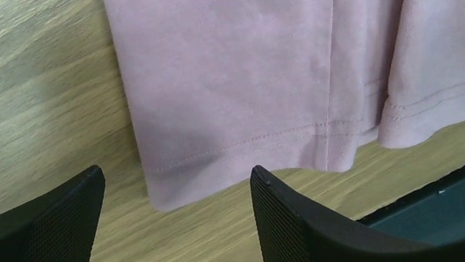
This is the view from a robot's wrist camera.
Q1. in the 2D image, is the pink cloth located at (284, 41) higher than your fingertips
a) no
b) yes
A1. b

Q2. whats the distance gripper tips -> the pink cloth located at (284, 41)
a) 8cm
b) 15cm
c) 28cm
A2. a

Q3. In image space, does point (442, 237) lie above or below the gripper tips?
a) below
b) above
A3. a

